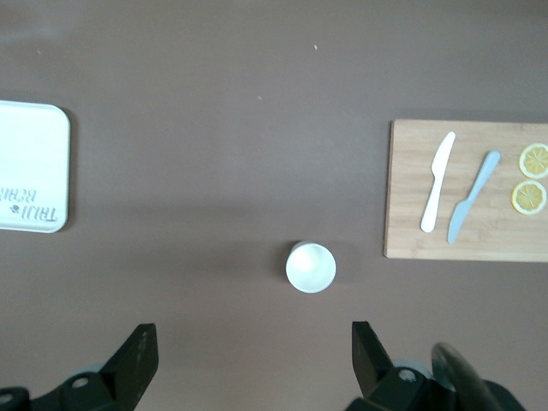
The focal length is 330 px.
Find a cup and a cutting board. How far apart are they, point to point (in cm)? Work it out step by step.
Cup: at (311, 267), depth ≈ 57.5 cm
Cutting board: at (495, 233), depth ≈ 57.5 cm
Offset across the image ≈ 32.9 cm
Depth offset = 57.5 - 57.5 = 0.0 cm
Straight-line distance = √(offset across the image² + depth offset²) = √(32.9² + 0.0²) = 32.9 cm
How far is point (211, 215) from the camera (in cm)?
58.7
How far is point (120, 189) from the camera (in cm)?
58.3
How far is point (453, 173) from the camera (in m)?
0.566
